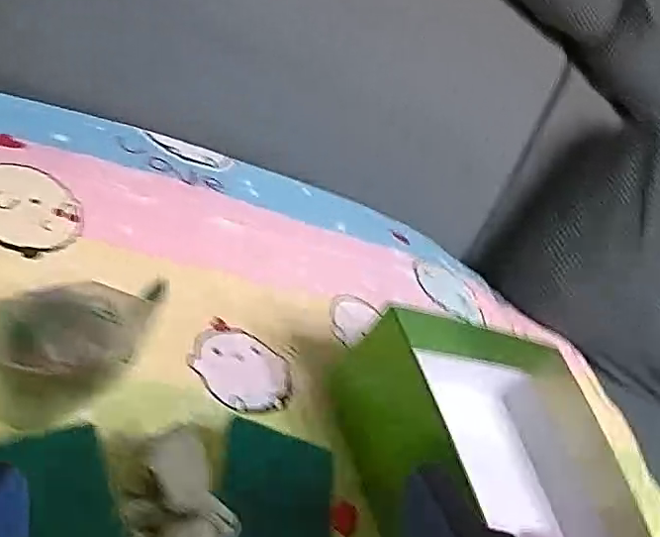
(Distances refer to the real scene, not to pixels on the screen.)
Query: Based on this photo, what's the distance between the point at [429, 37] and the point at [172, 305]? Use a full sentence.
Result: In the real scene, the point at [429, 37] and the point at [172, 305] are separated by 451 millimeters, point to point.
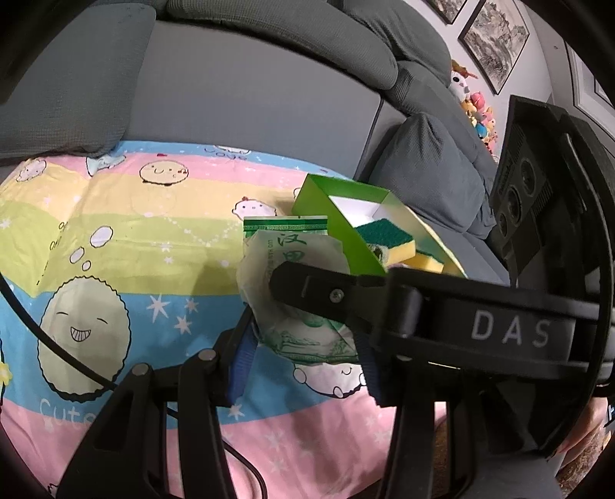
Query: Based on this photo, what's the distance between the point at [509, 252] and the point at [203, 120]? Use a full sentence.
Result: In the real scene, the point at [509, 252] and the point at [203, 120] are separated by 615 millimeters, point to point.
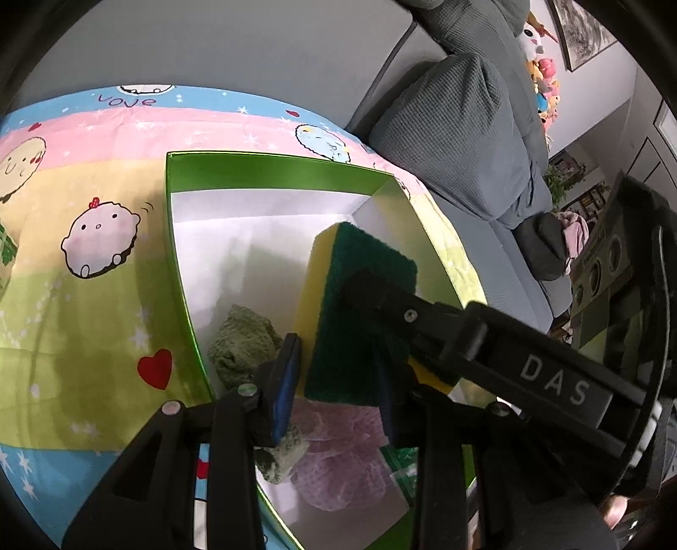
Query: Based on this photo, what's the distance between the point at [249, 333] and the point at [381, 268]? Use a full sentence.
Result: In the real scene, the point at [249, 333] and the point at [381, 268] are separated by 78 millimeters, point to point.
